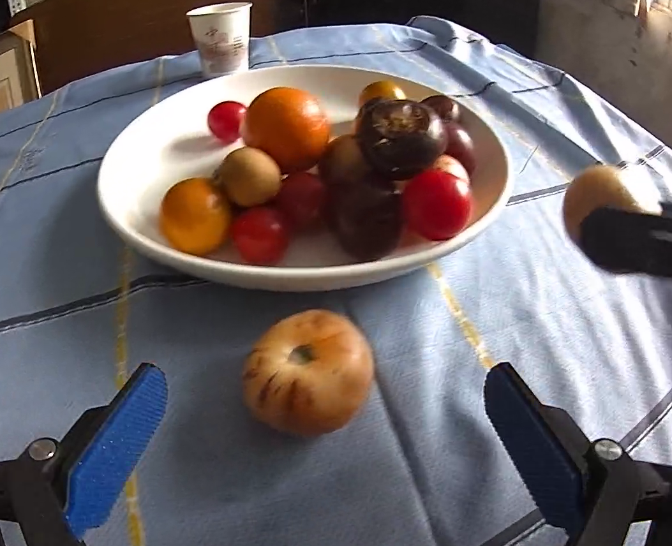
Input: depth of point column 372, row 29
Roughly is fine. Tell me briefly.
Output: I'd say 51 cm.
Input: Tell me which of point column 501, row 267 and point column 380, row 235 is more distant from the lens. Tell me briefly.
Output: Farther: point column 501, row 267
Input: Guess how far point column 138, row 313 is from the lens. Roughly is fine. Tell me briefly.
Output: Roughly 17 cm.
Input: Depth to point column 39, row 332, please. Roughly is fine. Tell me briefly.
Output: About 16 cm.
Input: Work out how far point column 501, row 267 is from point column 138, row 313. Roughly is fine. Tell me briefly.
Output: ~19 cm
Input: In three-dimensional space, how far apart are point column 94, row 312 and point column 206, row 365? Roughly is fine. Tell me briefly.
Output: I get 7 cm.
